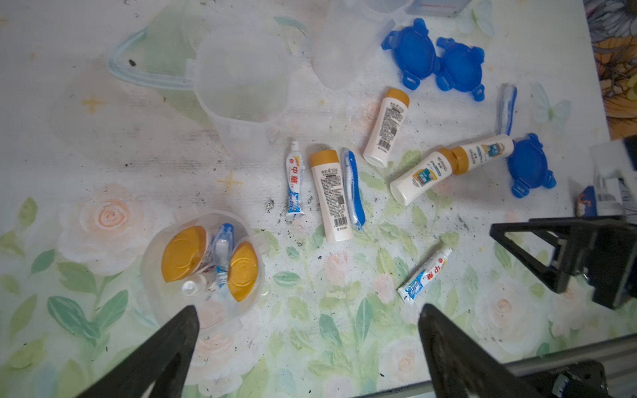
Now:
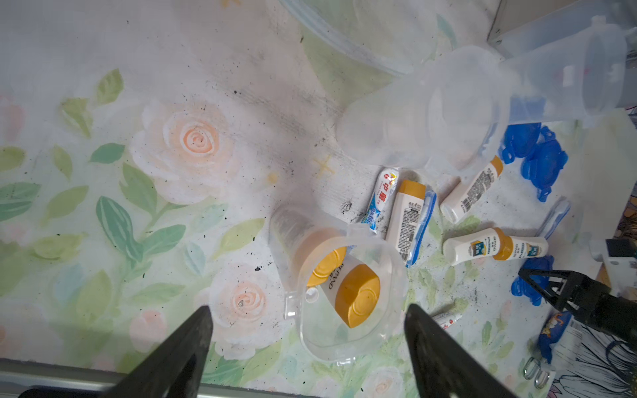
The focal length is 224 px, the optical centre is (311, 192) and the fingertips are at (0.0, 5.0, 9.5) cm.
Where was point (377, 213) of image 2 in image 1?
[295, 195]
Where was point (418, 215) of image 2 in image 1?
[338, 177]
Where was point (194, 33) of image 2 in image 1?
[77, 141]
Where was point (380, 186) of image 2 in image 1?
[289, 172]
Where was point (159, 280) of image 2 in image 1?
[122, 347]
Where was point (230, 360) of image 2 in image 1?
[220, 396]
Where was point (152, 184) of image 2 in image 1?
[86, 268]
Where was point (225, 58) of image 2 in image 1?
[108, 145]
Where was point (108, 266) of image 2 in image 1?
[73, 353]
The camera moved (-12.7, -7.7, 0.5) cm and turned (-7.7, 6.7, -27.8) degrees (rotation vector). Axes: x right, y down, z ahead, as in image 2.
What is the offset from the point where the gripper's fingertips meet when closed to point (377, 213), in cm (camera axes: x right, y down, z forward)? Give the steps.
In image 1: (295, 195)
Lens distortion: small
With the camera's turn undone = (295, 195) rotated by (7.7, -6.7, 27.8) degrees = (277, 151)
Disparity in x = 277 - 377 = -100 px
Pixels from centre = 277 - 311 = -34 px
Depth = (focal length * move right - pixels from centre * move ahead) / disparity = (224 * (-12.7) - (-34) * 0.5) / (-100) = (-2844.8 - (-17)) / (-100) = -2827.8 / (-100) = 28.3 cm
Right of the camera ~ 8.3 cm
Down from the camera ~ 2.4 cm
From the fingertips = (right, down, depth) - fingertips = (8.3, 2.4, 28.3) - (0.0, 5.0, 9.5) = (8.3, -2.6, 18.8) cm
Between the fingers? no
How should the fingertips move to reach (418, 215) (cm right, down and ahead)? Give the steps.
In image 1: (338, 177)
Lens distortion: small
With the camera's turn undone = (338, 177) rotated by (7.7, -6.7, 27.8) degrees = (324, 156)
Disparity in x = 324 - 418 = -94 px
Pixels from centre = 324 - 311 = 13 px
Depth = (focal length * move right - pixels from centre * move ahead) / disparity = (224 * (-12.7) - 13 * 0.5) / (-94) = (-2844.8 - 6.5) / (-94) = -2851.3 / (-94) = 30.3 cm
Right of the camera ~ 14.5 cm
Down from the camera ~ 2.9 cm
From the fingertips = (right, down, depth) - fingertips = (14.5, 2.9, 30.3) - (0.0, 5.0, 9.5) = (14.5, -2.1, 20.8) cm
Between the fingers? no
